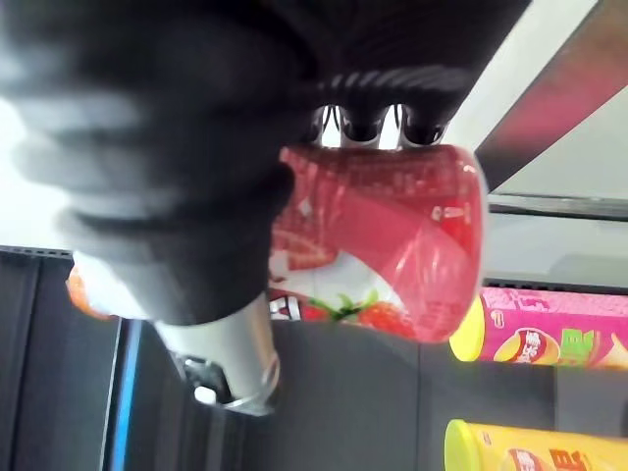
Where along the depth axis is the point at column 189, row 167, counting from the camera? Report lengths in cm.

Roughly 5 cm

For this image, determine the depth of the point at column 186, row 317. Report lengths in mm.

Roughly 65 mm

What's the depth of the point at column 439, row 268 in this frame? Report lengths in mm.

Roughly 87 mm

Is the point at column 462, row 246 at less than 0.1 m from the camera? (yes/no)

Yes

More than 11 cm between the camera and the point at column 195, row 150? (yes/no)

No

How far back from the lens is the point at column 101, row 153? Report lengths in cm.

Roughly 4 cm

